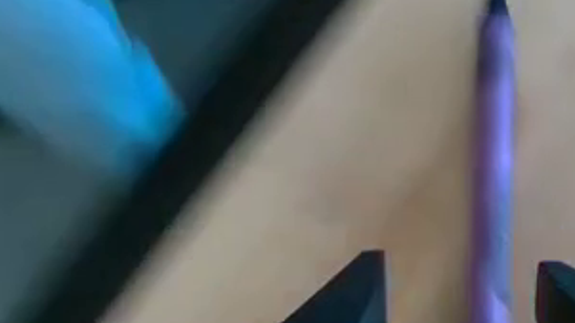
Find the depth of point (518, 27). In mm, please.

141 millimetres

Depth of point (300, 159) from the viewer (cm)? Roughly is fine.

15 centimetres

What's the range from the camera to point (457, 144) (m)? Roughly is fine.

0.14 metres

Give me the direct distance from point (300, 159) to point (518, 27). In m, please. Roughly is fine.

0.06 metres

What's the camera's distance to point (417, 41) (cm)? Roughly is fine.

15 centimetres

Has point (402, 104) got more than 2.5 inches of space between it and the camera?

yep

